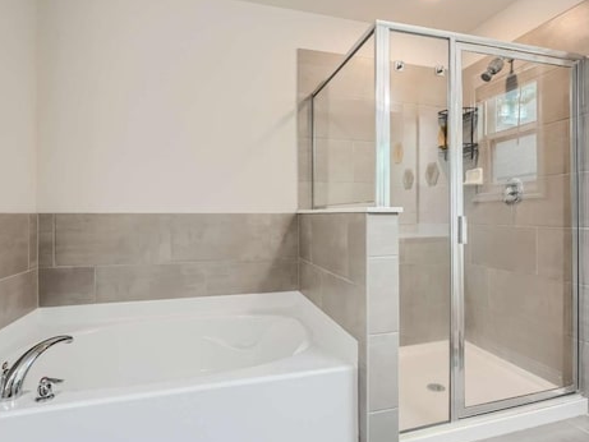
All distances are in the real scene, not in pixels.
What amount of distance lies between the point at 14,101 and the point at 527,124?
277 centimetres

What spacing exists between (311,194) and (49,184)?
4.96 feet

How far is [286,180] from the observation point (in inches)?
95.8

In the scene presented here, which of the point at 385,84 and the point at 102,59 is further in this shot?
the point at 102,59

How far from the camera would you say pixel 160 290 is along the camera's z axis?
2296 millimetres

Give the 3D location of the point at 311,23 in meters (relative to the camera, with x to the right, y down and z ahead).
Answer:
(0.13, -1.37, 2.46)

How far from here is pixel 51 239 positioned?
7.12ft

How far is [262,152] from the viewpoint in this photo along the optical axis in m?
2.39

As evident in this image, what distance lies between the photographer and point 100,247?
2.22 metres

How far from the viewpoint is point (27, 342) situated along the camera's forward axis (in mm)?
1955

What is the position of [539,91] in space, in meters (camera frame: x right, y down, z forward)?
(1.42, -0.75, 1.90)

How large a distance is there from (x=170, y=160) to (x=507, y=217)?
2.11m

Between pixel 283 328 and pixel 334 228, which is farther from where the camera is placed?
pixel 283 328

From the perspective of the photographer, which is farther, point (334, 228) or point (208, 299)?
point (208, 299)

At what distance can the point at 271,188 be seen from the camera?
2.42m

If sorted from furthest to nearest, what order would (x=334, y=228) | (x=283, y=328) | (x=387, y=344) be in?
1. (x=283, y=328)
2. (x=334, y=228)
3. (x=387, y=344)

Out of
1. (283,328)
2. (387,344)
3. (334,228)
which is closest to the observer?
(387,344)

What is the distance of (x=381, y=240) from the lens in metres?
1.37

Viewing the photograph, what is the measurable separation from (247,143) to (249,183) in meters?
0.26

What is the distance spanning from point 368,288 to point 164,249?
1422mm

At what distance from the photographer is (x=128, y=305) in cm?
227

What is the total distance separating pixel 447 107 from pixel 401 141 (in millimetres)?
288

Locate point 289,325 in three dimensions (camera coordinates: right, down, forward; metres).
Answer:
(-0.02, 0.60, 2.07)
